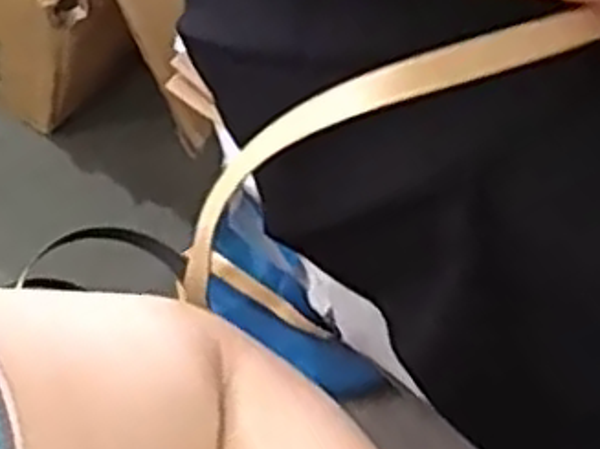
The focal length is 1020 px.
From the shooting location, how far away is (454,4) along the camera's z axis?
1.495 ft

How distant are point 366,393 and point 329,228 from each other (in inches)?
15.52

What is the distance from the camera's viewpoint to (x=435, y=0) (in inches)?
18.01

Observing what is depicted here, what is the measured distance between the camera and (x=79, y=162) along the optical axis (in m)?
0.899

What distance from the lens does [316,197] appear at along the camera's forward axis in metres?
0.492

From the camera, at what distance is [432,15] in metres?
0.458

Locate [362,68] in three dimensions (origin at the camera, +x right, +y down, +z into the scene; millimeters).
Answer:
(26, -70, 466)

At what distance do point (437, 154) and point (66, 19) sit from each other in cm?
39.2

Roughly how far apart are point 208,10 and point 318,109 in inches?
3.28

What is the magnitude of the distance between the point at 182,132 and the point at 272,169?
0.291 meters

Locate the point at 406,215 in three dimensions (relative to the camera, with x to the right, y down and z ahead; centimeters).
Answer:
(4.7, -0.5, 50.1)

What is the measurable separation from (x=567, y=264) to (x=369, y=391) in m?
0.399

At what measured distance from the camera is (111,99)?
3.114 ft

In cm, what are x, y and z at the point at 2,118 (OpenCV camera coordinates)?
(-27.6, -9.8, 92.2)

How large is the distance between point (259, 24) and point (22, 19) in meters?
0.427

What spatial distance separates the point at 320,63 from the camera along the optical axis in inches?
18.65

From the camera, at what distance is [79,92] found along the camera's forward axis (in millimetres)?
903

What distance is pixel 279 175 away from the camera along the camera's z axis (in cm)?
49.3
